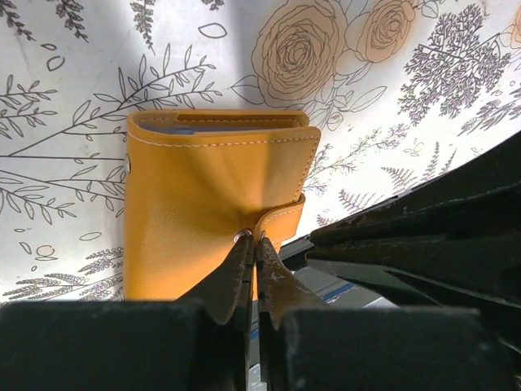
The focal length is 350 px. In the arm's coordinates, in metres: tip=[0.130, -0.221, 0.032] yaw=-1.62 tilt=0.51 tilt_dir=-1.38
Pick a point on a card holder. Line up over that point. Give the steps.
Card holder: at (217, 174)
Spot straight below the gripper: (229, 207)
Gap right in the image ≈ -0.011 m
Gap up in the image ≈ 0.038 m
Image right, in the arm's axes = (cos(yaw), sin(yaw)) = (cos(-1.62), sin(-1.62)) = (-0.049, -0.999)
Image up, in the arm's axes = (-sin(yaw), cos(yaw)) = (0.999, -0.049)
Move = gap right * image right + gap up * image up = -0.011 * (-0.049, -0.999) + 0.038 * (0.999, -0.049) = (0.039, 0.009) m
Goal = tip + move = (0.130, -0.221) + (0.039, 0.009) = (0.169, -0.212) m
Distance to move = sqrt(0.039^2 + 0.009^2) = 0.040 m
Already lined up (within 0.02 m)? 0.040 >= 0.02, so no
